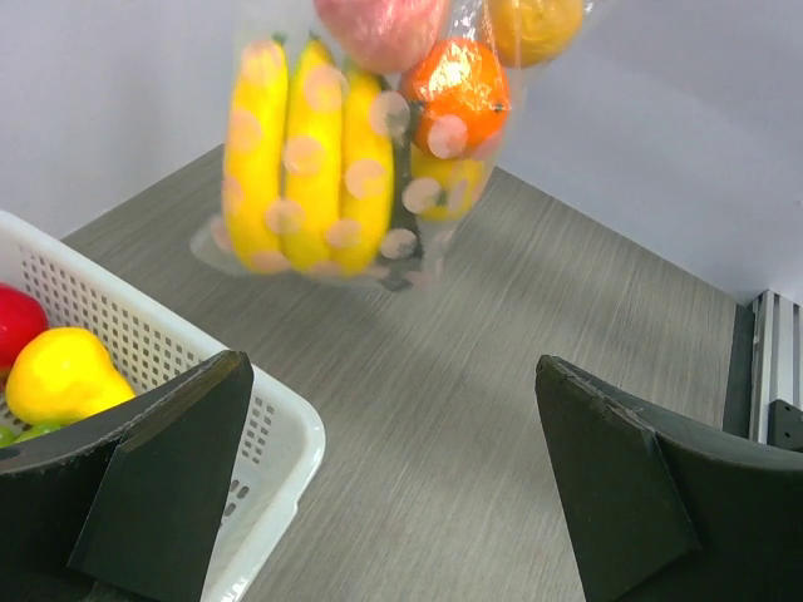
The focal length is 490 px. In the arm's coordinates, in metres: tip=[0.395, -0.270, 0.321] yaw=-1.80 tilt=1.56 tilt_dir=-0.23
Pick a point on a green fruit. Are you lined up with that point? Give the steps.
Green fruit: pixel (4, 429)
Going straight down, the gripper lands at: (322, 570)
Error right in the picture ≈ -0.240 m
Error up in the picture ≈ 0.075 m
Picture right, in the arm's axes = (cos(yaw), sin(yaw)) = (cos(-1.80), sin(-1.80)) = (-0.227, -0.974)
Picture up, in the arm's axes = (-sin(yaw), cos(yaw)) = (0.974, -0.227)
Move = error right * picture right + error up * picture up = -0.240 * (-0.227, -0.974) + 0.075 * (0.974, -0.227) = (0.128, 0.217) m
New position = tip + move = (0.395, -0.270) + (0.128, 0.217) = (0.523, -0.053) m
Length of the move = sqrt(0.128^2 + 0.217^2) = 0.252 m
Lined up (within 0.02 m)? 0.252 >= 0.02, so no
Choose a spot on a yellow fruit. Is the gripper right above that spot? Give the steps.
Yellow fruit: pixel (65, 381)
Going straight down, the gripper lands at: (322, 570)
Error right in the picture ≈ -0.196 m
Error up in the picture ≈ 0.098 m
Picture right, in the arm's axes = (cos(yaw), sin(yaw)) = (cos(-1.80), sin(-1.80)) = (-0.227, -0.974)
Picture up, in the arm's axes = (-sin(yaw), cos(yaw)) = (0.974, -0.227)
Move = error right * picture right + error up * picture up = -0.196 * (-0.227, -0.974) + 0.098 * (0.974, -0.227) = (0.140, 0.169) m
New position = tip + move = (0.395, -0.270) + (0.140, 0.169) = (0.535, -0.101) m
Length of the move = sqrt(0.140^2 + 0.169^2) = 0.219 m
Lined up (within 0.02 m)? 0.219 >= 0.02, so no
